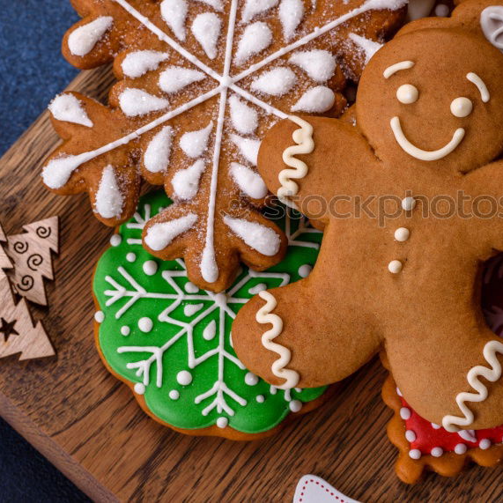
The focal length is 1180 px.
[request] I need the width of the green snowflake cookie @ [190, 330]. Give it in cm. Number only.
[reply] 6.9
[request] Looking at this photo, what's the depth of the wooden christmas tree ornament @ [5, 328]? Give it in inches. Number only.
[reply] 13.2
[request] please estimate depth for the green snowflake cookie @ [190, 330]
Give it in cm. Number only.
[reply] 32.8
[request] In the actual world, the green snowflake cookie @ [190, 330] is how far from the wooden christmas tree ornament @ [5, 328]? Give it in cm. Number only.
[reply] 5.5
